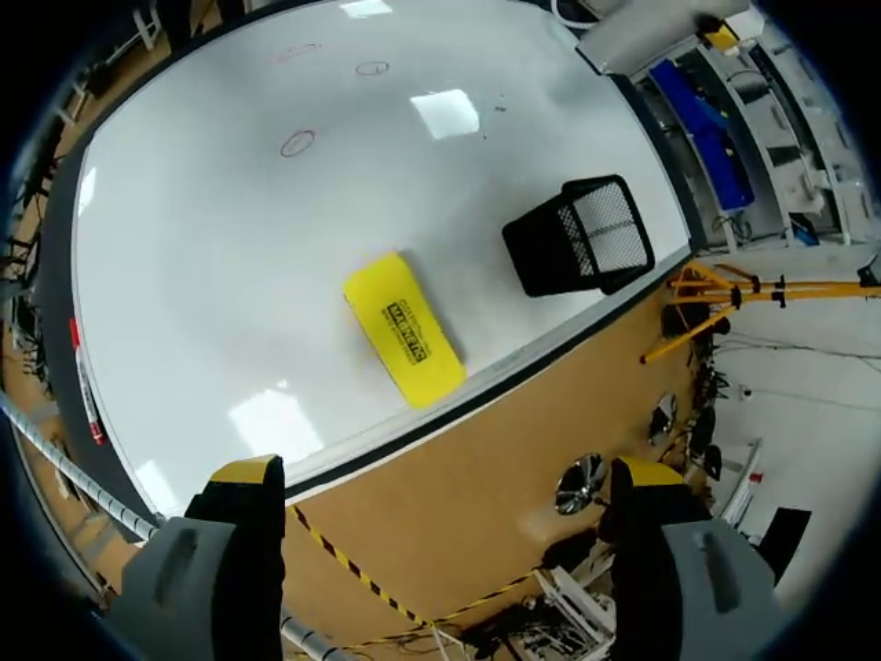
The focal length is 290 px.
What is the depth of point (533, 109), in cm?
25.9
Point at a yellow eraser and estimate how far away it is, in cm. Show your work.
Location: (383, 295)
Endpoints: (368, 266), (442, 397)
Span in the image = √((442 − 368)² + (397 − 266)²) = 150 px
True span ≈ 10.9 cm
Depth = focal length × true span / span in the image = 290 × 10.9 / 150 = 21.1 cm
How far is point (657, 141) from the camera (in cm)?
33.5
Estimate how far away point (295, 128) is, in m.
0.190
